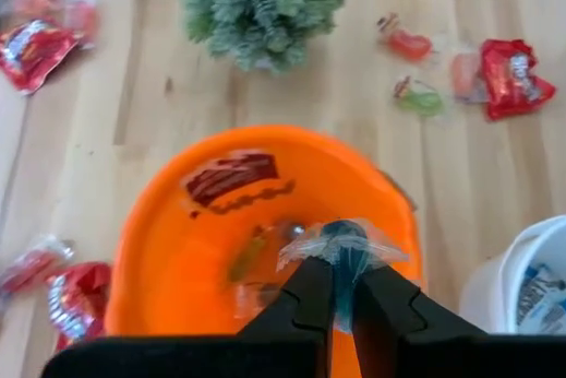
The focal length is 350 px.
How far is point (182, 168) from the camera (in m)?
0.205
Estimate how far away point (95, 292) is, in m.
0.295
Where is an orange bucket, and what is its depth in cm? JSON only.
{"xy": [265, 175], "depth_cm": 25.0}
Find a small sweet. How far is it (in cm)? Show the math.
Position in the image: (408, 44)
Edges: (379, 20), (426, 56)
Size in pixels = √((426 - 379)² + (56 - 20)²) = 59 px
Physical size ≈ 6.6 cm
Depth = focal length × physical size / size in pixels = 350 × 6.6 / 59 = 39.2 cm
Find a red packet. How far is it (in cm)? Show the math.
Position in the image: (27, 50)
Edges: (2, 69), (55, 25)
Size in pixels = √((55 - 2)² + (69 - 25)²) = 69 px
Physical size ≈ 6.9 cm
Depth = focal length × physical size / size in pixels = 350 × 6.9 / 69 = 35.0 cm
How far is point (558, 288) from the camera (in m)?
0.295
